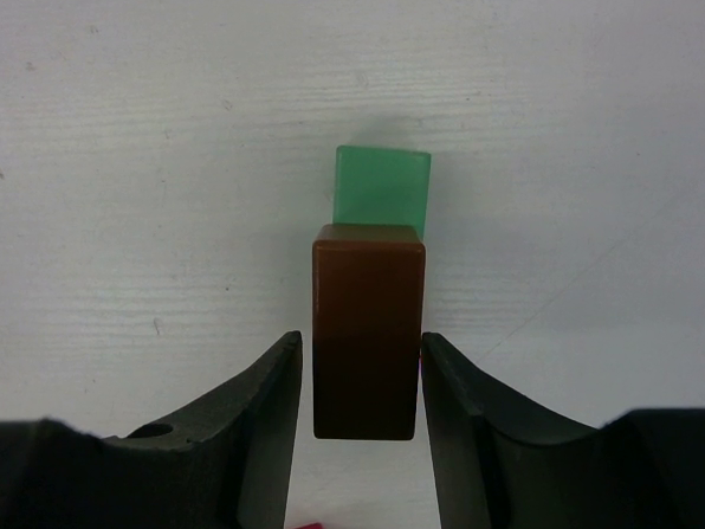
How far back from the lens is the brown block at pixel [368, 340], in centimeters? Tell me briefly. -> From the lens, the brown block at pixel [368, 340] is about 12.8 centimeters away.
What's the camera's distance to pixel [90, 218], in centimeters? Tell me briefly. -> Relative to the camera, pixel [90, 218] sits at a depth of 17.8 centimeters.
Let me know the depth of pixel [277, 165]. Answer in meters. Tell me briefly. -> The range from the camera to pixel [277, 165] is 0.172 meters.
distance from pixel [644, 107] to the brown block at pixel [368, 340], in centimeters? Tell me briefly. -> Measured in 3D, the distance from pixel [644, 107] to the brown block at pixel [368, 340] is 13.3 centimeters.
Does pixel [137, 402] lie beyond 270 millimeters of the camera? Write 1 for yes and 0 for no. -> 0
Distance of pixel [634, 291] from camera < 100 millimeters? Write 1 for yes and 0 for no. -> 0
